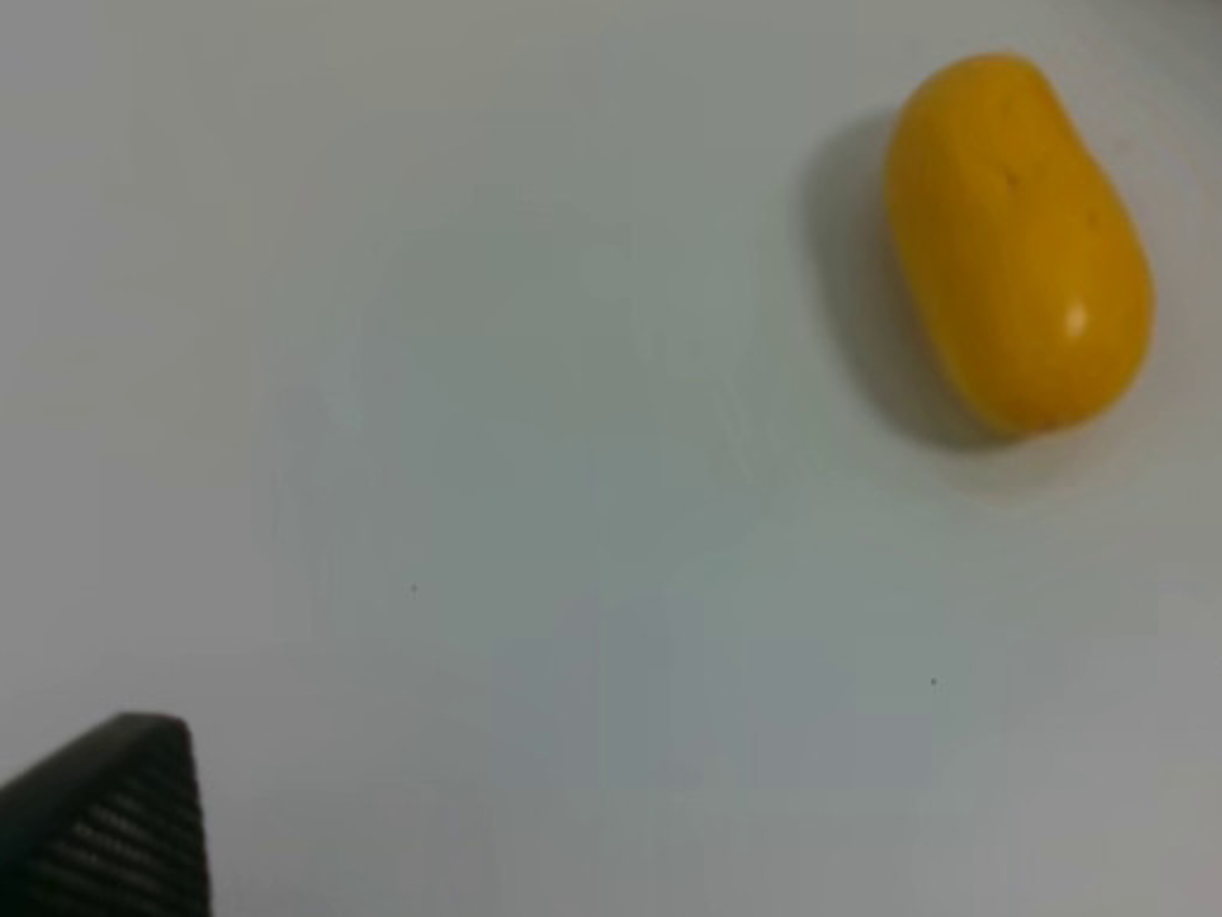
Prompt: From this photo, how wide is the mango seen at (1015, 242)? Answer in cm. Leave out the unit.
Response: 5.8

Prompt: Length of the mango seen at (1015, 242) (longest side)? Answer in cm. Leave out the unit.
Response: 10.4

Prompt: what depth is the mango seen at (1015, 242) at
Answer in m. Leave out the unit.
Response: 0.359

